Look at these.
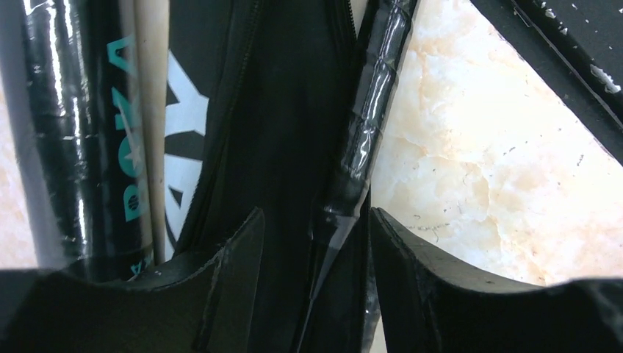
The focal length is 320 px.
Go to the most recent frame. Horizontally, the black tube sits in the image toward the left.
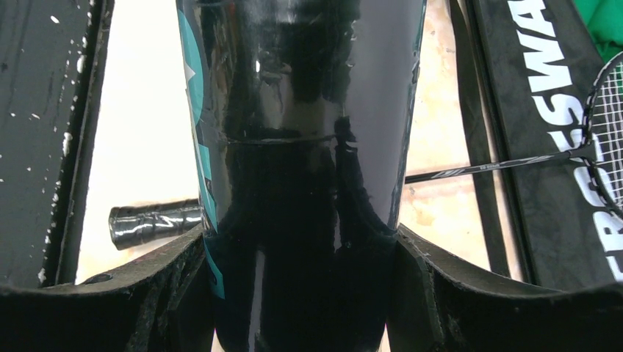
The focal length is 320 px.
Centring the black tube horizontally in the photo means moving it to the right.
